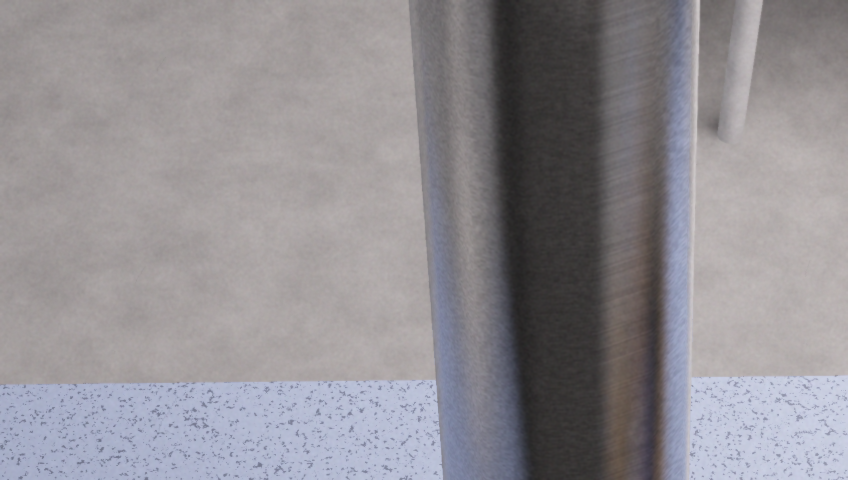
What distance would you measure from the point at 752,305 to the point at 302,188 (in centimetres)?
49.4

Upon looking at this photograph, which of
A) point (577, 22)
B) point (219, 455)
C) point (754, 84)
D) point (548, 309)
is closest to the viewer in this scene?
point (577, 22)

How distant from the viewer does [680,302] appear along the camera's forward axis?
1.751 ft

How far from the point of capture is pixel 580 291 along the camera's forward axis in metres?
0.51

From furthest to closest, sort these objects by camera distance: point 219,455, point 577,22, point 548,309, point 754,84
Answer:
point 754,84 → point 219,455 → point 548,309 → point 577,22

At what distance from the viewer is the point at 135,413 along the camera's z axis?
3.660ft

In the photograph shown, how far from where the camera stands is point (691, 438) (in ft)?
3.63

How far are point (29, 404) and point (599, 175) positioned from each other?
2.234 ft

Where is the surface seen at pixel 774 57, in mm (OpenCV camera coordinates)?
(403, -210, 2498)

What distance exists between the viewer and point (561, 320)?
1.694 feet

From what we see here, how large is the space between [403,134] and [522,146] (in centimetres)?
190.8

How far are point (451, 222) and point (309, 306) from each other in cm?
168.7

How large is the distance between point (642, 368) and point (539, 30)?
105mm

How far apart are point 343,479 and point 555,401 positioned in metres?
0.56

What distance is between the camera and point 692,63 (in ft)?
1.63

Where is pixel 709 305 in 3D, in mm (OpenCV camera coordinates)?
(290, 67, 2204)

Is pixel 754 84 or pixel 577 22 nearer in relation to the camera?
pixel 577 22

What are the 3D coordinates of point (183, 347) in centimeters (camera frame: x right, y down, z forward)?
(-23.9, 10.7, 215.3)

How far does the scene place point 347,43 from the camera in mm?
2508

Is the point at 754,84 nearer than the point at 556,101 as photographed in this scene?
No

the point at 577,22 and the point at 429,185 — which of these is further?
the point at 429,185

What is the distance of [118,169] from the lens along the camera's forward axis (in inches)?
92.30

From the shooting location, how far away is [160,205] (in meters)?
2.30
